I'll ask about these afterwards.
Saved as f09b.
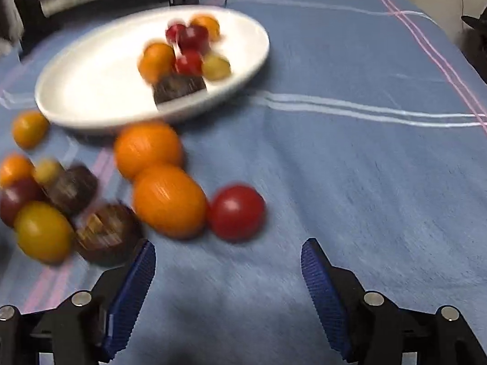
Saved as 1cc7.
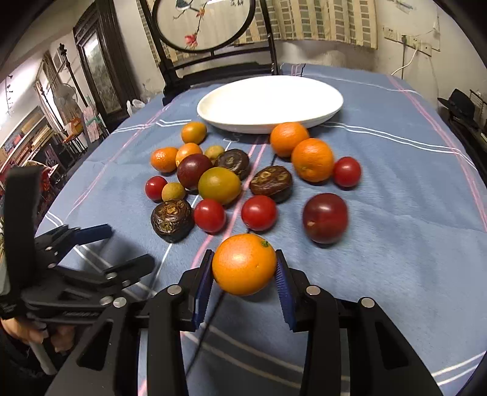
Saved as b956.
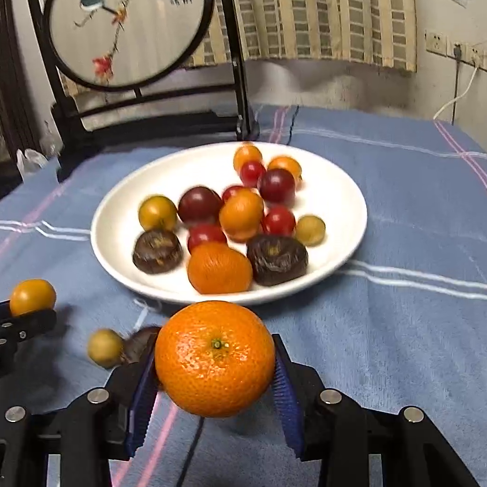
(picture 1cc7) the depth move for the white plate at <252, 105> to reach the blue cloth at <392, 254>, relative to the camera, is closer
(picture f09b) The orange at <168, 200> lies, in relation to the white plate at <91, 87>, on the right side of it in the image.
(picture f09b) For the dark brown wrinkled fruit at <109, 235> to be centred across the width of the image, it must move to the right.
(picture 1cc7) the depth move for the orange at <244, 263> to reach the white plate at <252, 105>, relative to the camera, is farther
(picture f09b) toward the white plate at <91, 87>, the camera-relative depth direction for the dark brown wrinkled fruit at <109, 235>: farther
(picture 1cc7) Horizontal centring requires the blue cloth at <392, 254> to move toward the left.
